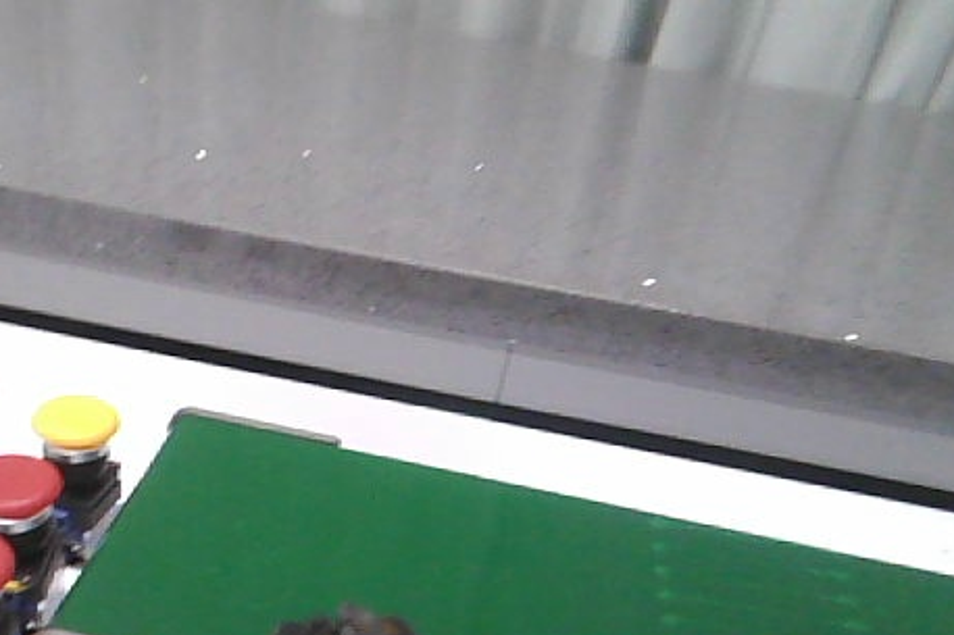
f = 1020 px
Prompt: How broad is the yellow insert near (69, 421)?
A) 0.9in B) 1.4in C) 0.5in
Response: B

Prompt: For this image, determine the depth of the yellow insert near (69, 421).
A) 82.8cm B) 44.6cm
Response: B

